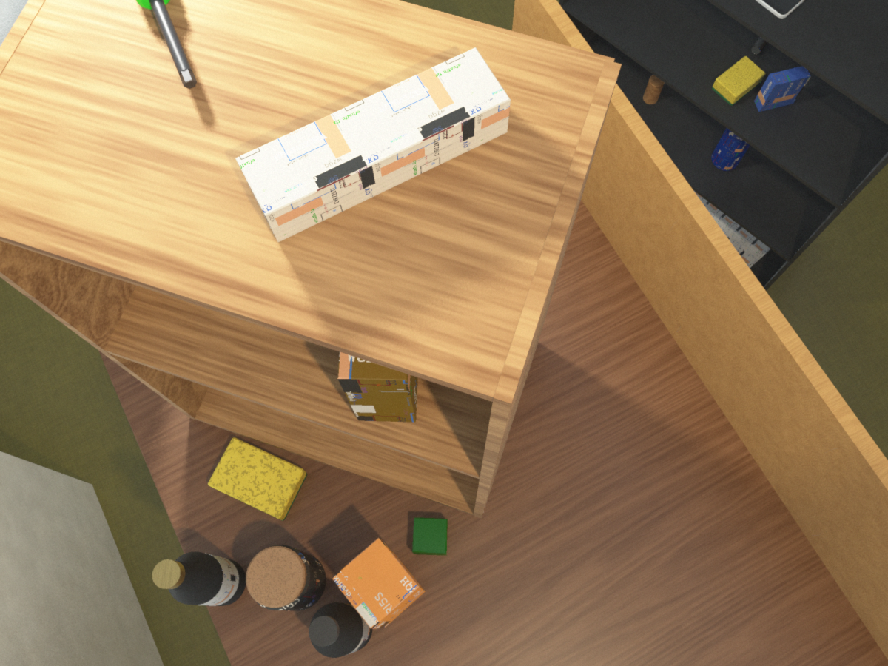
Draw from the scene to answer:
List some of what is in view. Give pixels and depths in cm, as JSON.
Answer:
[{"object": "bottle", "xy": [338, 630], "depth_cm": 87.2}, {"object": "sponge", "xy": [257, 479], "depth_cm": 111.4}]

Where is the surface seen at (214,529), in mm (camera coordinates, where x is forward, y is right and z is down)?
(1125, -311, 267)

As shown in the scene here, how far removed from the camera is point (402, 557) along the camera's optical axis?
1.109 meters

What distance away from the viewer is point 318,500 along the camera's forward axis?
1.135 metres

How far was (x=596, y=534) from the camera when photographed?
1115 mm

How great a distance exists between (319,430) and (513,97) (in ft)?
2.234

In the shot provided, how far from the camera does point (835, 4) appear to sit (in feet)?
4.769

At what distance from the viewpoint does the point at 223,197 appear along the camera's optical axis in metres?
0.565

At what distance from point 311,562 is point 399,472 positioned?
178 millimetres

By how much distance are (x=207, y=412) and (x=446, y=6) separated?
1682mm

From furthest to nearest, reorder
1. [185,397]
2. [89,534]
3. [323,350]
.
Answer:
[89,534], [185,397], [323,350]

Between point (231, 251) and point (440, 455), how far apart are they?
1.154 ft

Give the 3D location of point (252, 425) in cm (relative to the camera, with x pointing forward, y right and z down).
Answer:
(115.8, -26.8, 13.0)

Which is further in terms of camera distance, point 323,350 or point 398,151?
point 323,350

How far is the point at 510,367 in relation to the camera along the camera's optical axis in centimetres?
52.3

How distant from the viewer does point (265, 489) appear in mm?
1109

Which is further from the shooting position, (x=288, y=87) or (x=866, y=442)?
(x=866, y=442)

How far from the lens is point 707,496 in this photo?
1129 millimetres
